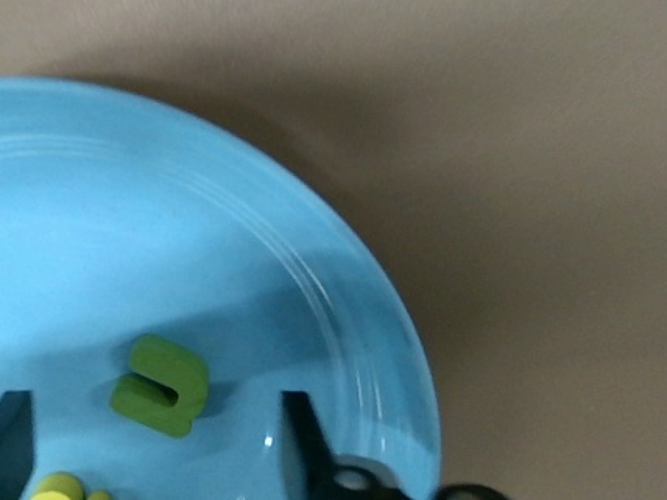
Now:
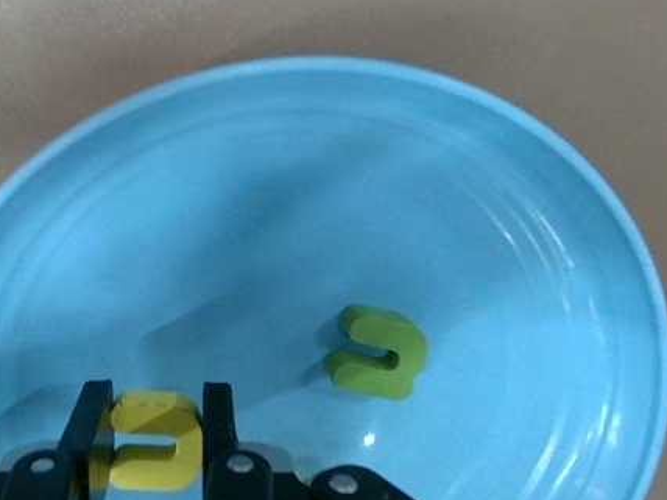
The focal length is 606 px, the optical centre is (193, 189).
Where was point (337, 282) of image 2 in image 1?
[132, 309]
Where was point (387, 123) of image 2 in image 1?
[181, 161]
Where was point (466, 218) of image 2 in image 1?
[266, 273]
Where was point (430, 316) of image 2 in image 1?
[224, 363]
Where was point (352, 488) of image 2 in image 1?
on the gripper
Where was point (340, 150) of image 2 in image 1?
[140, 179]
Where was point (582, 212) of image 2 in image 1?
[369, 292]
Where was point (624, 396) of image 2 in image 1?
hidden
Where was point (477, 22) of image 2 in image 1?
[311, 73]
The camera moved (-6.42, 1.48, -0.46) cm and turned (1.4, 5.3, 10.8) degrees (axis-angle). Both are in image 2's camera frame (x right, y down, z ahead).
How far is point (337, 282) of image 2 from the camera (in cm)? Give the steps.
Match in image 1: (132, 309)
Lens distortion: small
Without the rotation = (132, 309) rotated by (-1.4, -5.3, -10.8) degrees = (100, 341)
Disparity in x = 100 - 337 = -237 px
Pixels from centre = 100 - 193 = -93 px
Depth = (focal length * move right - pixels from centre * move ahead) / disparity = (606 * (-6.42) - (-93) * (-0.46)) / (-237) = (-3890.52 - 42.78) / (-237) = -3933.3 / (-237) = 16.6 cm
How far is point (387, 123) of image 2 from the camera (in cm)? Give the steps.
Match in image 1: (181, 161)
Lens distortion: small
Without the rotation = (181, 161) rotated by (-1.4, -5.3, -10.8) degrees = (121, 184)
Disparity in x = 121 - 387 = -266 px
Pixels from centre = 121 - 193 = -72 px
Depth = (focal length * move right - pixels from centre * move ahead) / disparity = (606 * (-6.42) - (-72) * (-0.46)) / (-266) = (-3890.52 - 33.12) / (-266) = -3923.64 / (-266) = 14.8 cm
